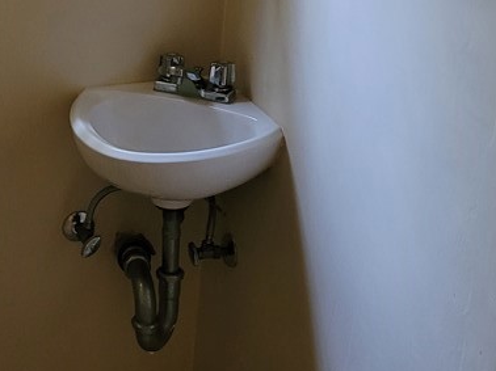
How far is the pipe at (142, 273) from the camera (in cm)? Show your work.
Edge pixels: (162, 208), (160, 351)
Physical span ≈ 26.6 cm
Span in pixels = √((162 − 160)² + (351 − 208)²) = 143 px
Focal length ≈ 1010 px
Depth = focal length × physical span / span in pixels = 1010 × 26.6 / 143 = 187.9 cm
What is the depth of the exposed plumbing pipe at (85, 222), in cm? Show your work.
Edge pixels: (66, 238), (118, 191)
Physical span ≈ 12.9 cm
Span in pixels = √((118 − 66)² + (238 − 191)²) = 70 px
Depth = focal length × physical span / span in pixels = 1010 × 12.9 / 70 = 186.1 cm
